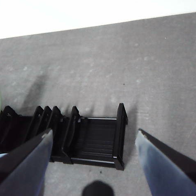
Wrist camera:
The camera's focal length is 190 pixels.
Looking at this photo, what's the depth of pixel 84,24?
Answer:
28.0 in
For this image, is the camera closer to pixel 101,104 or not, when compared with pixel 87,167? True or false?
Answer:
False
I'd like to know the distance between pixel 84,24 and pixel 61,97.
Answer:
13.0 in
